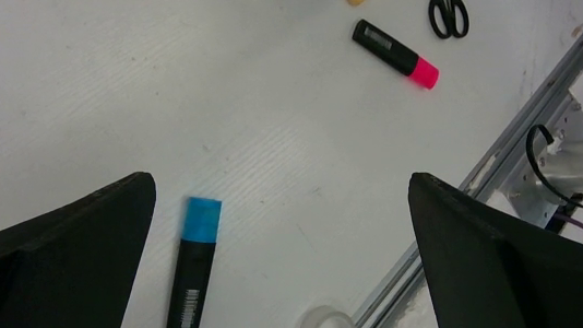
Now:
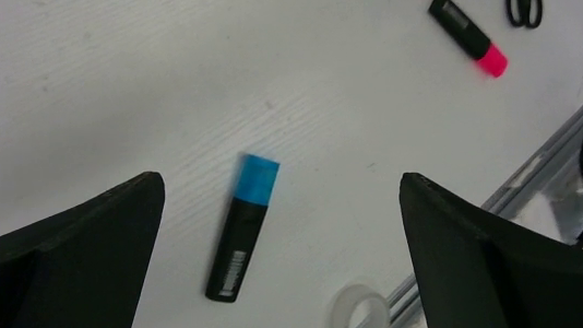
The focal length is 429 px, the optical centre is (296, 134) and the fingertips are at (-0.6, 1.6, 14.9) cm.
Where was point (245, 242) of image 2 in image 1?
[197, 280]
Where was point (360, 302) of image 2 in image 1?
[322, 323]
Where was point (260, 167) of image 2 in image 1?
[203, 208]
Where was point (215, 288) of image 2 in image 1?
[174, 327]
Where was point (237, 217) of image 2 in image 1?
[187, 257]
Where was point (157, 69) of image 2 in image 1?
[93, 132]
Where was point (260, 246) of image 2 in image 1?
[214, 281]
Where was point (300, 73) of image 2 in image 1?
[233, 115]
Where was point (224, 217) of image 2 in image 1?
[174, 259]
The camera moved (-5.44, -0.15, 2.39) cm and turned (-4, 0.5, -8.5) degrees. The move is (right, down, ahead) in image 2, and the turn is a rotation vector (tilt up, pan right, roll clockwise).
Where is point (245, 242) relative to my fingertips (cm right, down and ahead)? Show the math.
In image 1: (197, 280)
Lens distortion: small
Without the rotation = (197, 280) rotated by (4, -0.5, 8.5) degrees = (177, 232)
Parallax in x = 177 - 245 = -68 px
Pixels from centre = 177 - 296 = -119 px
Depth = (focal length * move right - pixels from centre * move ahead) / parallax = (429 * (-5.44) - (-119) * 2.39) / (-68) = (-2333.76 - (-284.41)) / (-68) = -2049.35 / (-68) = 30.1 cm
Right of the camera = (x - centre x) * depth / focal length = (245 - 296) * 30.1 / 429 = -3.6 cm
Down from the camera = (y - centre y) * depth / focal length = (242 - 134) * 30.1 / 429 = 7.6 cm
Offset = (right, down, depth) - fingertips = (-3.6, 7.6, 30.1) - (-0.6, 1.6, 14.9) = (-3.0, 6.0, 15.2) cm
Between the fingers? no
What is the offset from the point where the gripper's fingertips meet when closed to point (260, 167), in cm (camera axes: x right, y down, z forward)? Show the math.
In image 1: (203, 208)
Lens distortion: small
Without the rotation = (203, 208) rotated by (4, -0.5, 8.5) degrees = (192, 163)
Parallax in x = 192 - 260 = -68 px
Pixels from centre = 192 - 296 = -104 px
Depth = (focal length * move right - pixels from centre * move ahead) / parallax = (429 * (-5.44) - (-104) * 2.39) / (-68) = (-2333.76 - (-248.56)) / (-68) = -2085.2 / (-68) = 30.7 cm
Right of the camera = (x - centre x) * depth / focal length = (260 - 296) * 30.7 / 429 = -2.6 cm
Down from the camera = (y - centre y) * depth / focal length = (167 - 134) * 30.7 / 429 = 2.4 cm
Offset = (right, down, depth) - fingertips = (-2.6, 2.4, 30.7) - (-0.6, 1.6, 14.9) = (-2.0, 0.8, 15.8) cm
Between the fingers? no
